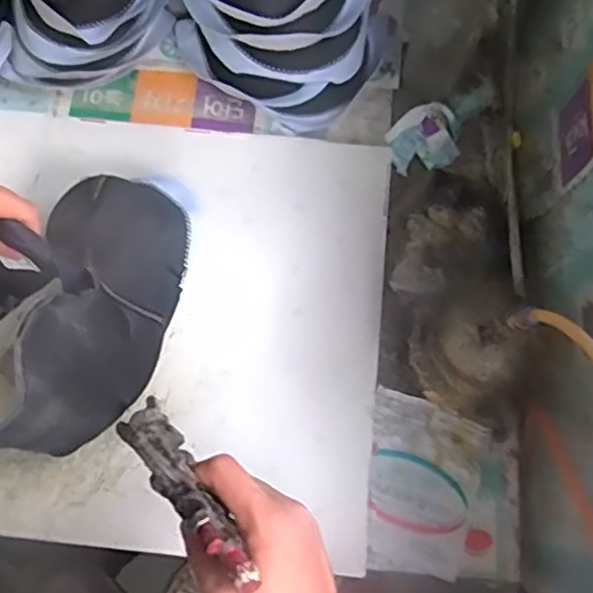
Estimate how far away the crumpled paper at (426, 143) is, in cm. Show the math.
Opposite edges: (385, 139), (456, 122)
Physical span: about 8.1 cm
Span in the image = sqrt((456 - 385)^2 + (139 - 122)^2) = 73 px
Focal length: about 690 px
Depth = focal length * physical span / span in the image = 690 * 8.1 / 73 = 76.6 cm
